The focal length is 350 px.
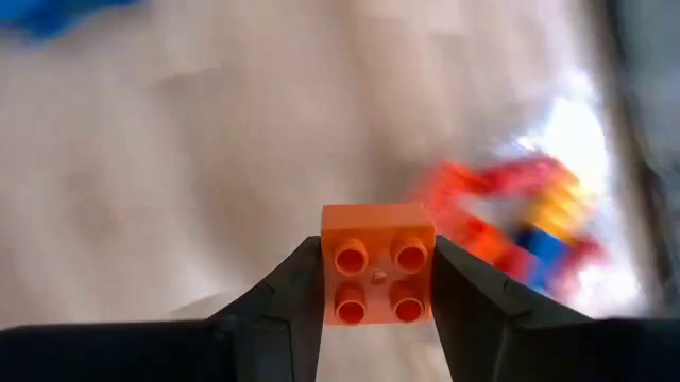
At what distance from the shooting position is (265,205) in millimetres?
244

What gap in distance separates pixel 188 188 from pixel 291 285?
0.603 feet

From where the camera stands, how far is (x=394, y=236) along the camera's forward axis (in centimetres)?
9.0

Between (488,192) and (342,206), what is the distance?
21.4cm

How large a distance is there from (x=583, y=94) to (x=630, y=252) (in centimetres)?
17.6

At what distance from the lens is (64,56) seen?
205 mm

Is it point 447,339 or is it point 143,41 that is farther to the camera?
point 143,41

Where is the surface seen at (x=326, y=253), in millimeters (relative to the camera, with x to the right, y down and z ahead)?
(-5, 16, 91)

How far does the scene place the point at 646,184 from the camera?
0.36 meters

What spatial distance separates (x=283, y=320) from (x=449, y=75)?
0.917 ft

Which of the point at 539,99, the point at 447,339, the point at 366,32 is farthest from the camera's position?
the point at 539,99

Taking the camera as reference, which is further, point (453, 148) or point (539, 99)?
point (539, 99)

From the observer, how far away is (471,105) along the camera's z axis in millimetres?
298

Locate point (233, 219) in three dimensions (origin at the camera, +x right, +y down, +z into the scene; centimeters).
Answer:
(-7.8, 1.9, 23.8)

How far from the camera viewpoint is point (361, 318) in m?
0.09

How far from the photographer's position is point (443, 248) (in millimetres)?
93

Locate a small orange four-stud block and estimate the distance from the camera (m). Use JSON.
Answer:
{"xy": [377, 263], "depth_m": 0.092}

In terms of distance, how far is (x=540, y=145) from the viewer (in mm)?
324
